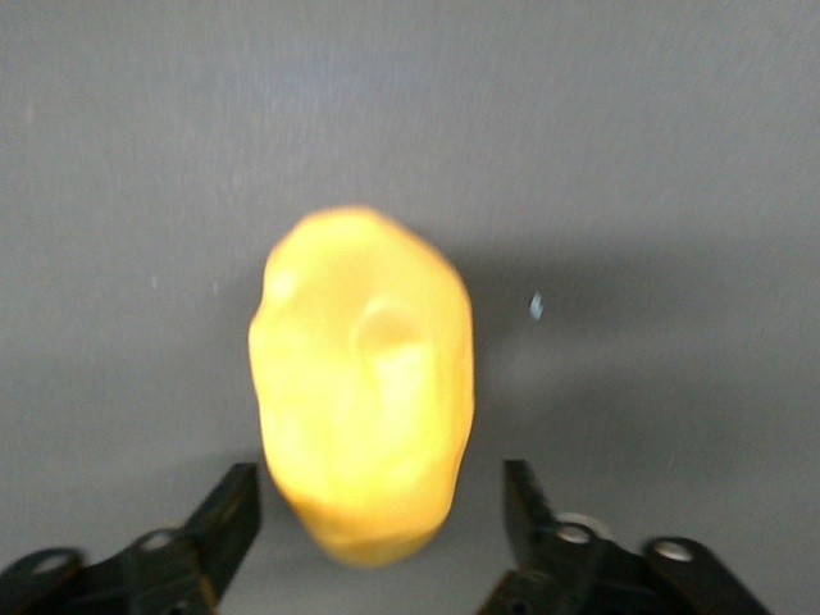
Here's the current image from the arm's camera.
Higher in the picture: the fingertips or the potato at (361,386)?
the potato at (361,386)
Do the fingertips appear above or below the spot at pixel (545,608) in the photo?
above
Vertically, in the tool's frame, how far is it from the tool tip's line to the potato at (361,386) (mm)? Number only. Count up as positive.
49
